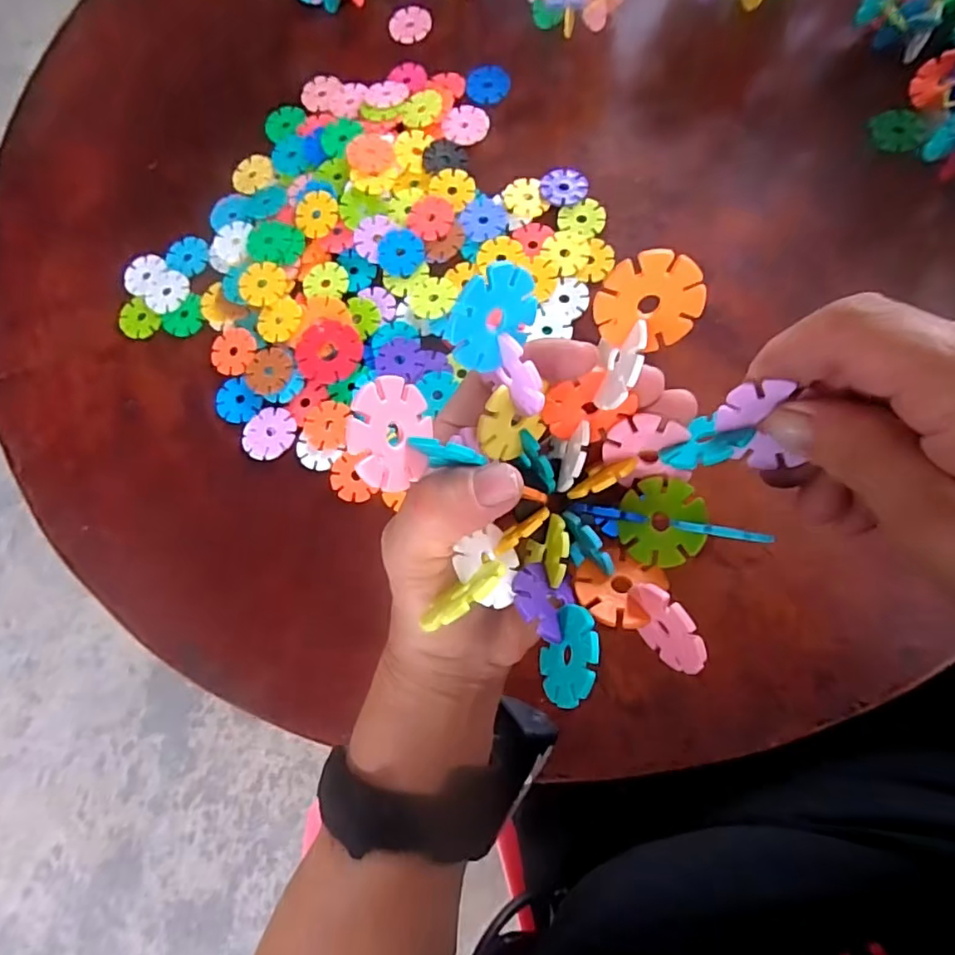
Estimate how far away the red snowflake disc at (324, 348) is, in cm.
37.6
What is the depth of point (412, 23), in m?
0.446
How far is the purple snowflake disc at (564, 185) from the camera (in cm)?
39.1
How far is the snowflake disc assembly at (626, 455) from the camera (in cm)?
18.4
